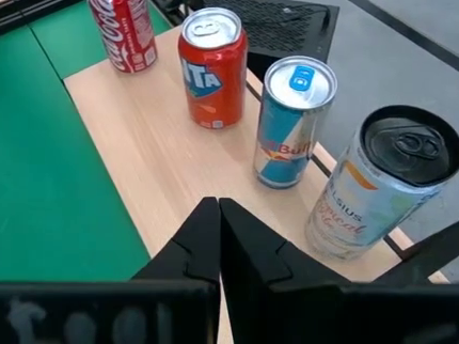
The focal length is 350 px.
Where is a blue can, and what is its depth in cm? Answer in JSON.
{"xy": [301, 83], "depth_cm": 25.4}
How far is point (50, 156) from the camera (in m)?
0.461
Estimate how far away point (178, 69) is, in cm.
46.1
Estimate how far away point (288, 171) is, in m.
0.322
